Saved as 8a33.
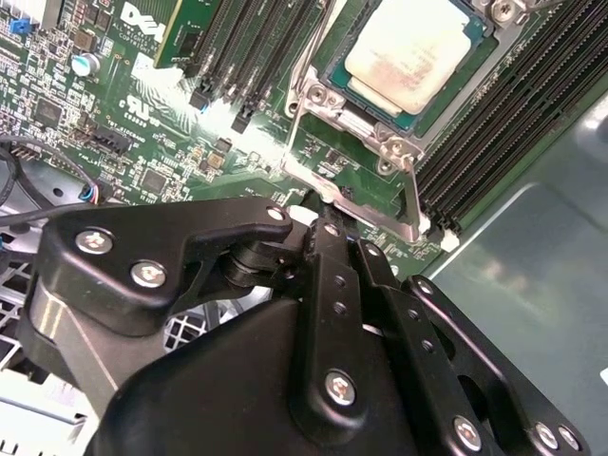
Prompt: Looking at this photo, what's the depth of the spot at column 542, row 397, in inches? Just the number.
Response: 3.6

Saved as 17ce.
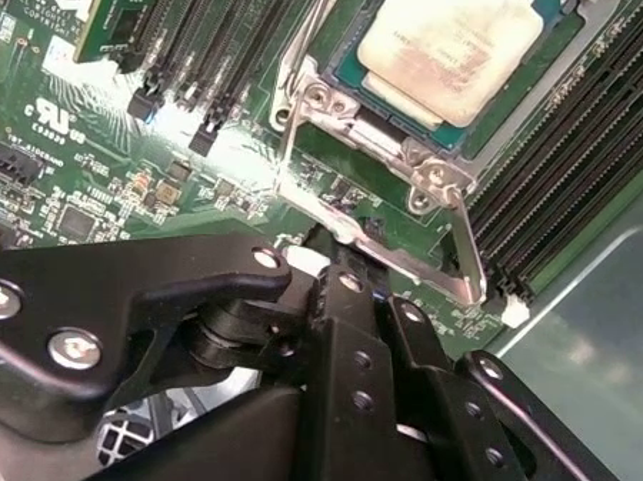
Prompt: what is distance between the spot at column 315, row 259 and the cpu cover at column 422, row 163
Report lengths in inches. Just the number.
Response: 2.7

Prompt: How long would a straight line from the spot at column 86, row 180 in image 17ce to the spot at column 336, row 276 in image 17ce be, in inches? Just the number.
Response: 4.5

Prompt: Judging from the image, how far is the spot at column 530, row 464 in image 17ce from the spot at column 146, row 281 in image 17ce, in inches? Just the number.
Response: 3.0

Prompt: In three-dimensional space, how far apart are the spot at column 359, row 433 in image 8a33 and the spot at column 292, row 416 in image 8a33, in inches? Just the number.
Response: 0.5

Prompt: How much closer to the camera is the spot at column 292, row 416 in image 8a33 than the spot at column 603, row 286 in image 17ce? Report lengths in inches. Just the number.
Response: 5.4

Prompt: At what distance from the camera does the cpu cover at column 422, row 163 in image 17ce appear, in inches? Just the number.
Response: 7.4

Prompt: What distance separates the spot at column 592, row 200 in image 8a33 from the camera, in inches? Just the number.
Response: 6.2

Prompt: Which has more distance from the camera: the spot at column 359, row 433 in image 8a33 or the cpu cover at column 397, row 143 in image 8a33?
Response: cpu cover at column 397, row 143 in image 8a33

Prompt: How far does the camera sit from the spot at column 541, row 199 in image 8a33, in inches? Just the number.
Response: 7.1

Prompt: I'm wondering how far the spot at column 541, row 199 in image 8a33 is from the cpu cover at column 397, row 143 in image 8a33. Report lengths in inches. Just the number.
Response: 2.9

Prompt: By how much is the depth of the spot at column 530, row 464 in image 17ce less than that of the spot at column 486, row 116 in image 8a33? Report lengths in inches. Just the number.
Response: 3.0

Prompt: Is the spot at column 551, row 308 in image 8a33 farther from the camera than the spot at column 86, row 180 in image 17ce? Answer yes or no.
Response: No

